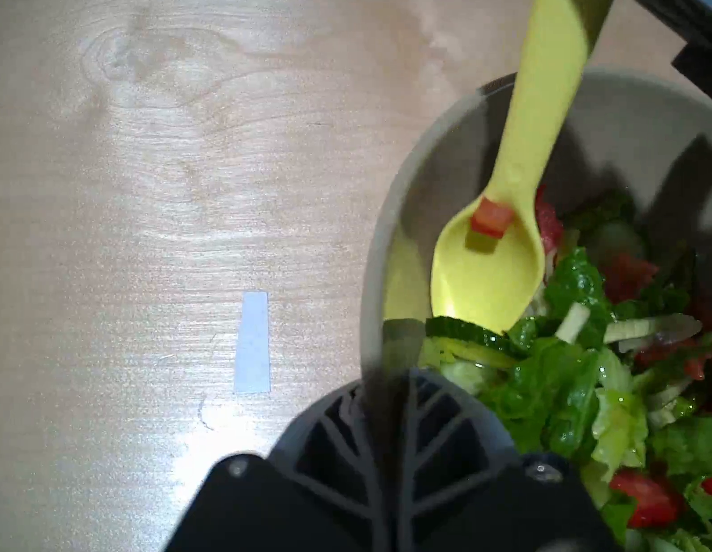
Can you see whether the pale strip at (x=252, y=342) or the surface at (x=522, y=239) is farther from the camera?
The pale strip at (x=252, y=342)
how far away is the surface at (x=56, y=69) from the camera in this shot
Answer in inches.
Approx. 8.9 in
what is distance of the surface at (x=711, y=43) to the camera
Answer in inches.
Approx. 2.8 in
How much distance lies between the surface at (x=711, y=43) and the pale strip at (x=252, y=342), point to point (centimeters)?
Approx. 17.4 cm
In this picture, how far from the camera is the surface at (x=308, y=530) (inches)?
Approx. 2.7 in
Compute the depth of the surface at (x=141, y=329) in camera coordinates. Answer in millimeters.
Approx. 176 mm
